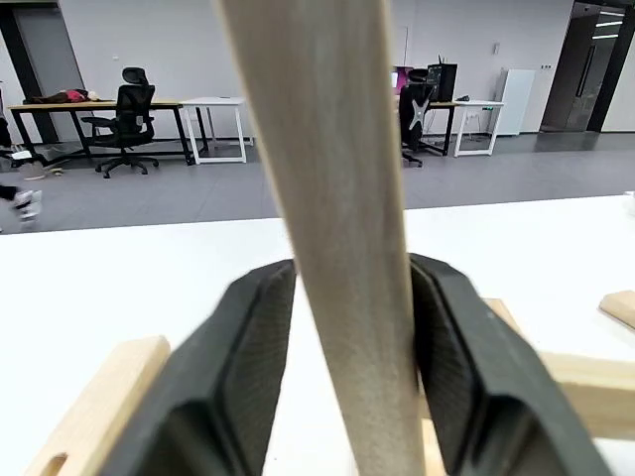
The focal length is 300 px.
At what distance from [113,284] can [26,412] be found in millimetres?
168

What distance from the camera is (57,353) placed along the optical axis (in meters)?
0.27

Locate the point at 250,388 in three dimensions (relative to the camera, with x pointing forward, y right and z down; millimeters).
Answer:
(65, -17, 29)

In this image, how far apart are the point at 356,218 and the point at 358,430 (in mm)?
70

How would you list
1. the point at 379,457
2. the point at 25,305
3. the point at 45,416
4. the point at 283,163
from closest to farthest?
the point at 283,163
the point at 379,457
the point at 45,416
the point at 25,305

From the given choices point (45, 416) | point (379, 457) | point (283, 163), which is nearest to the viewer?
point (283, 163)

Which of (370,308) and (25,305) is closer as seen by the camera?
(370,308)

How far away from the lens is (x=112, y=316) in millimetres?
314

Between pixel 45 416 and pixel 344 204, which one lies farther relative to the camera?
pixel 45 416

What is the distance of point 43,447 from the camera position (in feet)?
0.61

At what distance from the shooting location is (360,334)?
74 millimetres

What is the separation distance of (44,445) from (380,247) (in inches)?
10.25

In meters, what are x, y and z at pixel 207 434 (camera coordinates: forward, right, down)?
(0.055, -0.022, 0.033)

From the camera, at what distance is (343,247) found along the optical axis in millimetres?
65

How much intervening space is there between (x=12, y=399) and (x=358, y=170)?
1.086 ft

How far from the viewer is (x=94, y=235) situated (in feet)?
1.52

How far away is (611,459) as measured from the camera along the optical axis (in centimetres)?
19.9

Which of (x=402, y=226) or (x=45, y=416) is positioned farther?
(x=45, y=416)

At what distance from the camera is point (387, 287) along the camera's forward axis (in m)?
0.07

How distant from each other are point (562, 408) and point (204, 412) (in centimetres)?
5.8

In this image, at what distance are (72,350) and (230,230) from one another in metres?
0.26

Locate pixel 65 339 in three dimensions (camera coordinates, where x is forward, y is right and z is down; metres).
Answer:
(0.285, -0.252, 0.082)

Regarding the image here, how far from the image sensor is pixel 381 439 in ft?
0.31
